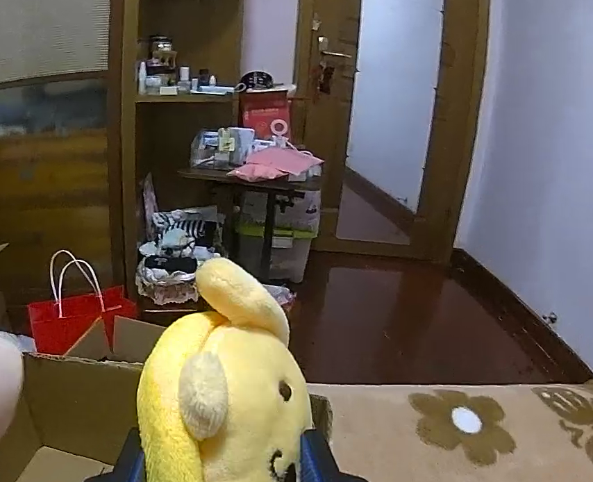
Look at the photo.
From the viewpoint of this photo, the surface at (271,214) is 4.3 feet away.
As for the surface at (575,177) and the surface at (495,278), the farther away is the surface at (495,278).
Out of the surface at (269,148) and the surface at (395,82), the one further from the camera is the surface at (395,82).
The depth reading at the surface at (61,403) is 0.9 feet.
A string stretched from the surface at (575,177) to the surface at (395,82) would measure 2.9 feet.
